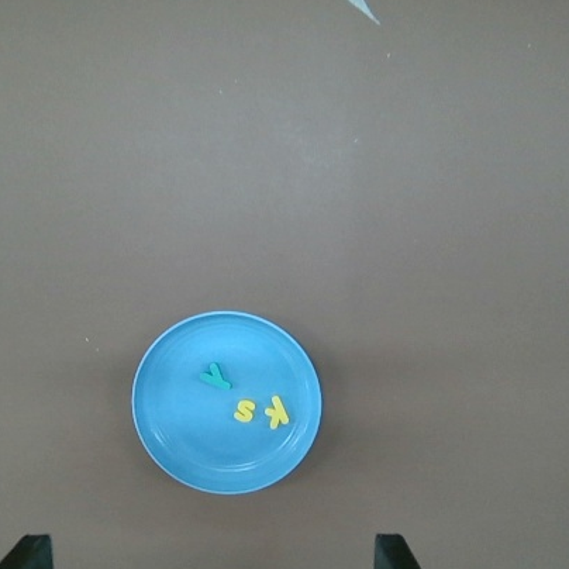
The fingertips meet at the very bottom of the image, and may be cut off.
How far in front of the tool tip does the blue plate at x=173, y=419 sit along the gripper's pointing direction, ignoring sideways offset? 42.5 centimeters
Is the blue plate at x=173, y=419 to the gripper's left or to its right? left
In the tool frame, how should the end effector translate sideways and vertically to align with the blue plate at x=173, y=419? left by 7.2 centimeters; down by 6.1 centimeters
